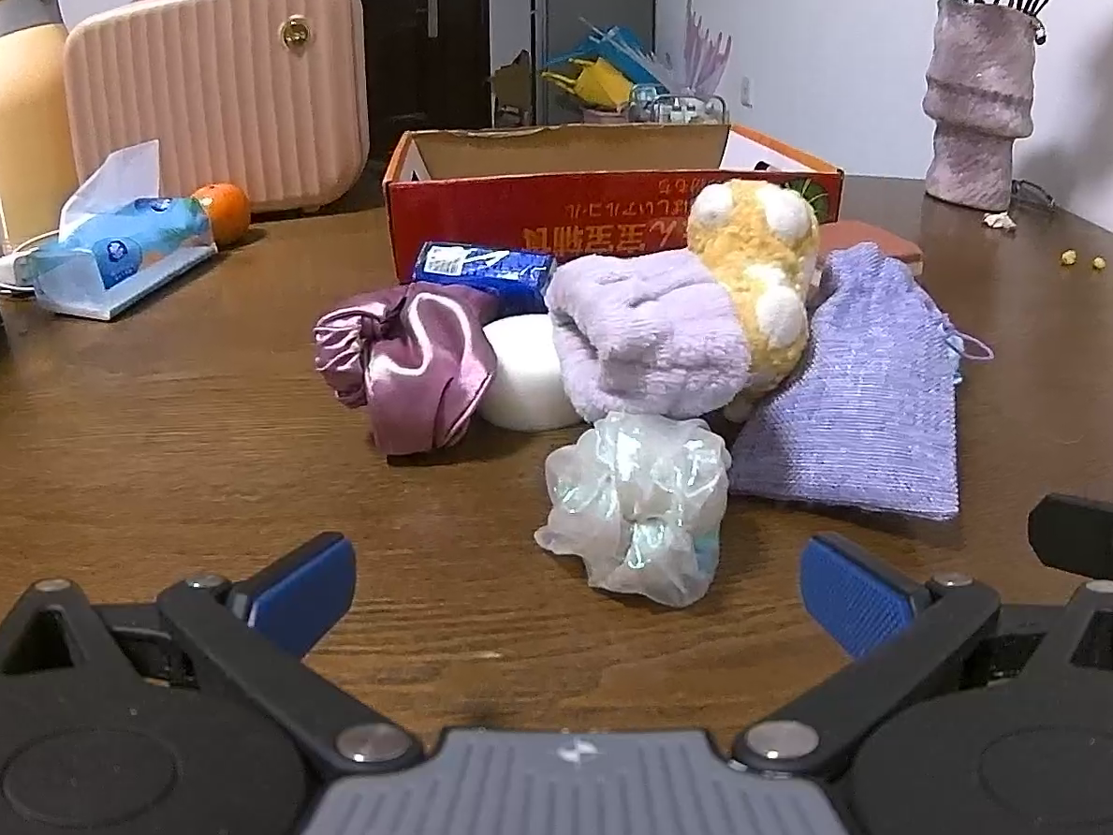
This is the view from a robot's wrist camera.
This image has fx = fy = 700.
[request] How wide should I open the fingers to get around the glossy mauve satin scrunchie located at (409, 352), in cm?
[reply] I'd say 7.3 cm.
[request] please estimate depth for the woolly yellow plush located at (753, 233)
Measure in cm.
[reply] That's 28.8 cm.
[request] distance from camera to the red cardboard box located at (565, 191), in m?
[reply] Roughly 0.452 m.
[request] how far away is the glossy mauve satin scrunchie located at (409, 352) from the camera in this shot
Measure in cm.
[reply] The depth is 28.4 cm.
